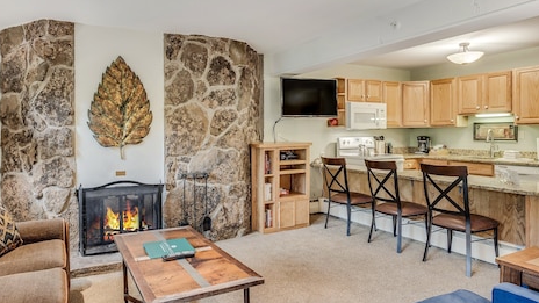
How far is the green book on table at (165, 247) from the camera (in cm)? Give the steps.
Endpoints: (145, 252), (192, 246)
True span: about 32.2 cm
Span in the image = sqrt((192 - 145)^2 + (252 - 246)^2) = 47 px
Focal length: about 350 px
Depth = focal length * true span / span in the image = 350 * 32.2 / 47 = 239.8 cm
